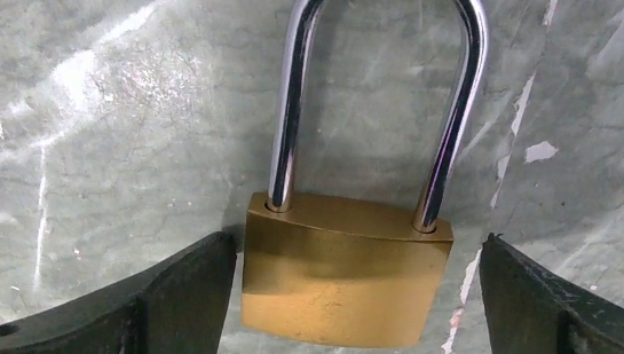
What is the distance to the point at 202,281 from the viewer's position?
0.408 feet

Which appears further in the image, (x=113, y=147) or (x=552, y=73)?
(x=113, y=147)

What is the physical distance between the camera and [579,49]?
4.45 inches

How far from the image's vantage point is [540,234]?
0.475ft

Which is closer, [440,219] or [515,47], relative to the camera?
[515,47]

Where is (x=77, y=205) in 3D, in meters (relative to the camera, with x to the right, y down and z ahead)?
(-0.068, 0.008, 0.154)

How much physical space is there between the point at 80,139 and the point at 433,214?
3.83 inches

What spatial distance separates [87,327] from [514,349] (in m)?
0.084

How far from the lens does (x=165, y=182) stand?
5.76 inches

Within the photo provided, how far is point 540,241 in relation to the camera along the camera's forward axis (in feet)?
0.480

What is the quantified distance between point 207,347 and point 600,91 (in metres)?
0.120

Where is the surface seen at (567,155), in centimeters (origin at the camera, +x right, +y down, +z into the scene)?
(7.1, -0.6, 12.9)

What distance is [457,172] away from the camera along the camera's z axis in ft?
0.444

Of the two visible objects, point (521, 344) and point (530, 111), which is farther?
point (530, 111)

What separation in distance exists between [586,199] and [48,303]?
178 mm

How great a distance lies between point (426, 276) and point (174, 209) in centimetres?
7.6

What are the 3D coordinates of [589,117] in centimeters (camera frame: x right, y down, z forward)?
(7.3, -1.6, 12.2)

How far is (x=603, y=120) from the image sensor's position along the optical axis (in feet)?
0.401

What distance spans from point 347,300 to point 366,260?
1.6cm

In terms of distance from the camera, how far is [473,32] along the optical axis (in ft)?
0.370

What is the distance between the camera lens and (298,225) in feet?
0.442
